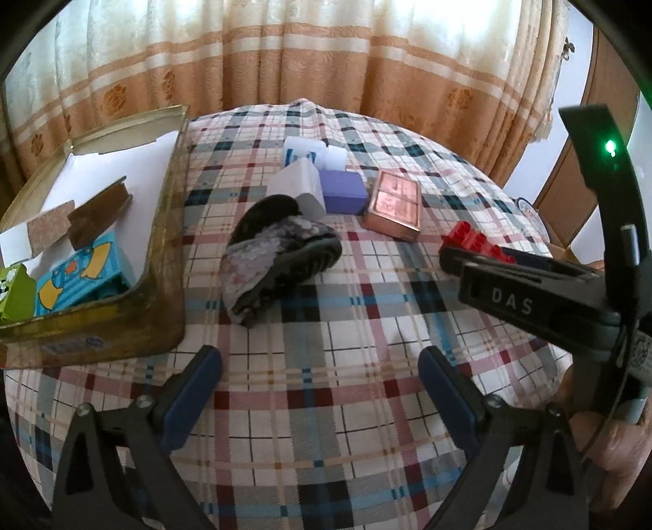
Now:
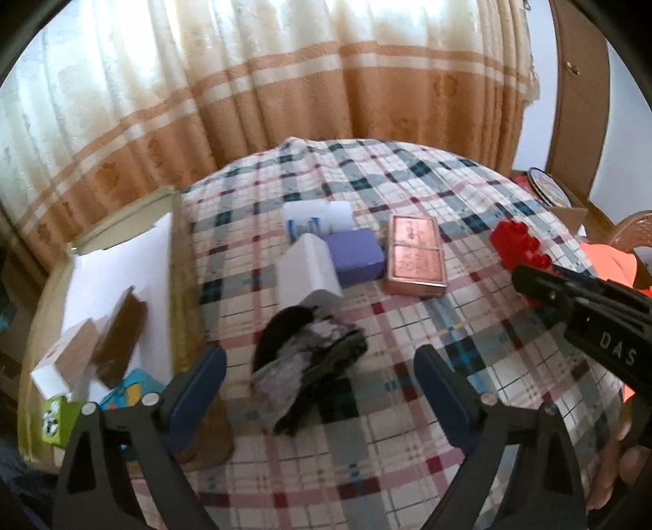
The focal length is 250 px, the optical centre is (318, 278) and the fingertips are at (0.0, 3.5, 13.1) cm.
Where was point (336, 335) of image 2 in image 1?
[315, 230]
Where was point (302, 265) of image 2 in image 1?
[294, 177]
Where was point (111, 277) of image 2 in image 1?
[102, 175]
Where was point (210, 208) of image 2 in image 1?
[212, 136]
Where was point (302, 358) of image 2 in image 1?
[279, 242]
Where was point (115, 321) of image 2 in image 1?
[98, 199]
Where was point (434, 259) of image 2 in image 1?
[412, 209]
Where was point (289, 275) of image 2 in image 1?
[280, 185]
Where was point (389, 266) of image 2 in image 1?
[371, 203]
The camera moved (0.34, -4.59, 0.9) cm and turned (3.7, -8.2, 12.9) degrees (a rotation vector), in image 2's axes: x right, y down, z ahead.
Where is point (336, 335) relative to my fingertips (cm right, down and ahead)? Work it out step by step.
Same point in image 1: (315, 230)
Lens distortion: small
Without the rotation = (315, 230) rotated by (-3.7, 8.2, -12.9) degrees = (342, 244)
Shift in y = 244 - 335 = -91 px
Pixels from centre = 244 - 278 = -34 px
Depth = (focal length * move down - pixels from centre * move ahead) / shift = (250 * (-4.59) - (-34) * 0.9) / (-91) = (-1147.5 - (-30.6)) / (-91) = -1116.9 / (-91) = 12.3 cm
Right of the camera = (x - centre x) * depth / focal length = (336 - 318) * 12.3 / 250 = 0.9 cm
Down from the camera = (y - centre y) * depth / focal length = (335 - 278) * 12.3 / 250 = 2.8 cm
From the fingertips = (right, down, depth) - fingertips = (0.9, 2.8, 12.3) - (0.0, 3.5, 13.1) = (0.9, -0.7, -0.8) cm
Between the fingers? yes
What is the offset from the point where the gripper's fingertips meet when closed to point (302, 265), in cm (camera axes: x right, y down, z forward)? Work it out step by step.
Same point in image 1: (294, 177)
Lens distortion: too large to triangulate
Depth by eye: about 15.3 cm
Right of the camera = (x - centre x) * depth / focal length = (302 - 318) * 15.3 / 250 = -1.0 cm
Down from the camera = (y - centre y) * depth / focal length = (265 - 278) * 15.3 / 250 = -0.8 cm
From the fingertips = (right, down, depth) - fingertips = (-1.0, -0.8, 15.3) - (0.0, 3.5, 13.1) = (-1.0, -4.3, 2.2) cm
Between the fingers? no
